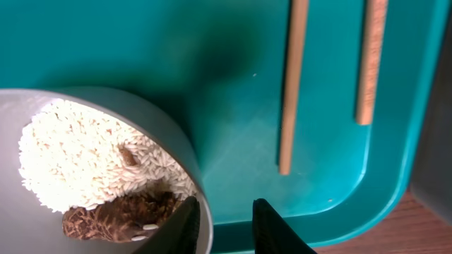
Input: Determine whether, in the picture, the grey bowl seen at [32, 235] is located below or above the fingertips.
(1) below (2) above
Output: 1
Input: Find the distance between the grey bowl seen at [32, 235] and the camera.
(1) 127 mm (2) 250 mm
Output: 1
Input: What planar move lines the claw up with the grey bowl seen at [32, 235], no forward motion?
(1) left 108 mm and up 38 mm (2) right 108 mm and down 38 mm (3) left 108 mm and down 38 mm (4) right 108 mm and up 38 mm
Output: 3
